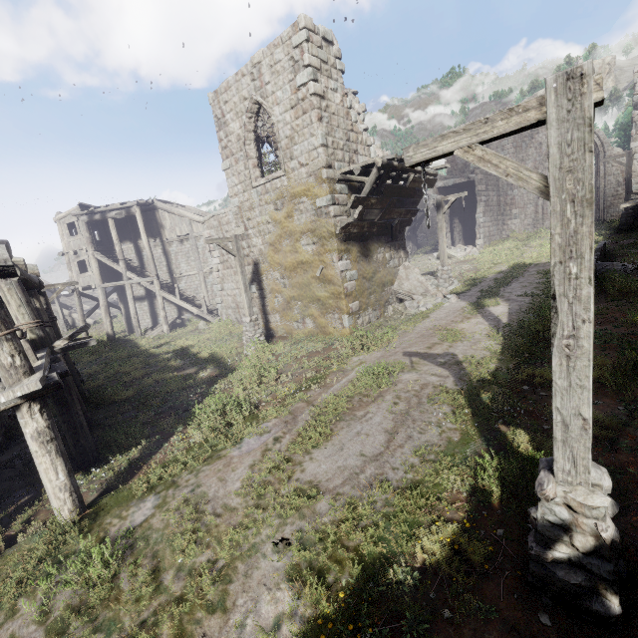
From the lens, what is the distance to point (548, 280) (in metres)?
13.9

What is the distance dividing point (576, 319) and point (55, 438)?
7724 millimetres

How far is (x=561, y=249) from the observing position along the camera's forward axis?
267 centimetres

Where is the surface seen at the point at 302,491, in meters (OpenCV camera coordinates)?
(-0.27, 2.81, 5.18)

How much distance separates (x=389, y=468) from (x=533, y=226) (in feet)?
100

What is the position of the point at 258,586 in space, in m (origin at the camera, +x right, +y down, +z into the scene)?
(-0.72, 3.18, 3.79)

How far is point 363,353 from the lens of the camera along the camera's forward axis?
35.5 feet

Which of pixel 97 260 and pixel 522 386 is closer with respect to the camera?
pixel 522 386

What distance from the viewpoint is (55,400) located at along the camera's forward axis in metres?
7.42

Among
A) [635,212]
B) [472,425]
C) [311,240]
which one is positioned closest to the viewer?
[472,425]

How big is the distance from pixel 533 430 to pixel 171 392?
36.8 ft

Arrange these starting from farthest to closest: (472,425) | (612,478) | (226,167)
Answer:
1. (226,167)
2. (472,425)
3. (612,478)

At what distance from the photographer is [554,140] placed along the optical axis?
2527mm

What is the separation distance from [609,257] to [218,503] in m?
20.1

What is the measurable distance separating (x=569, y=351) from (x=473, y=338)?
7.64 m

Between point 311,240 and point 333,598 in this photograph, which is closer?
point 333,598

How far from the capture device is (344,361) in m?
10.3

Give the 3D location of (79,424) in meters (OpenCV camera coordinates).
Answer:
(-5.75, 2.52, 7.65)

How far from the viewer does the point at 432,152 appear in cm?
318

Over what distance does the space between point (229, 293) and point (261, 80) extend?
1120 centimetres

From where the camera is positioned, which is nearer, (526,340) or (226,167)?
(526,340)

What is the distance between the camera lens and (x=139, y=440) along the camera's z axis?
8.40 metres

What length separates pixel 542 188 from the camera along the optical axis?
8.88ft
